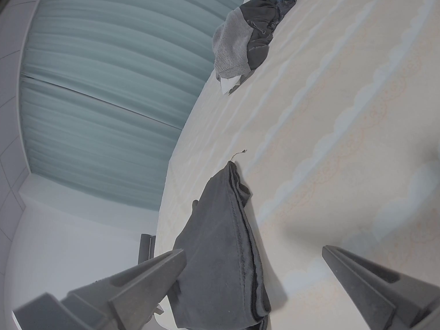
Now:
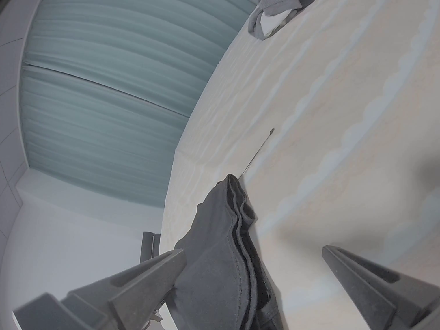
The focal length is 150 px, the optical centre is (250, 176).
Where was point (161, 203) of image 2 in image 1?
[157, 206]
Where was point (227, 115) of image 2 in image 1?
[195, 167]
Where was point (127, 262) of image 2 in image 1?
[126, 263]
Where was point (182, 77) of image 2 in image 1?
[174, 91]
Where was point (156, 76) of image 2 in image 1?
[150, 91]
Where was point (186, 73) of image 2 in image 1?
[178, 88]
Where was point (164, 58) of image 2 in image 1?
[156, 73]
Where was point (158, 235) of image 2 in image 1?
[154, 237]
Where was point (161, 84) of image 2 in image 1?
[154, 98]
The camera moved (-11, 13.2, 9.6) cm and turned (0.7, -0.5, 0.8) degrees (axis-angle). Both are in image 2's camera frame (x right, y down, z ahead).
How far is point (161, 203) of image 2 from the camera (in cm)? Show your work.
Same point in image 1: (157, 206)
Lens distortion: too large to triangulate
Depth by eye ≈ 220.4 cm
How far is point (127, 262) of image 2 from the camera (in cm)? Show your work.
Same point in image 1: (126, 263)
Lens distortion: too large to triangulate
Depth by eye ≈ 155.2 cm
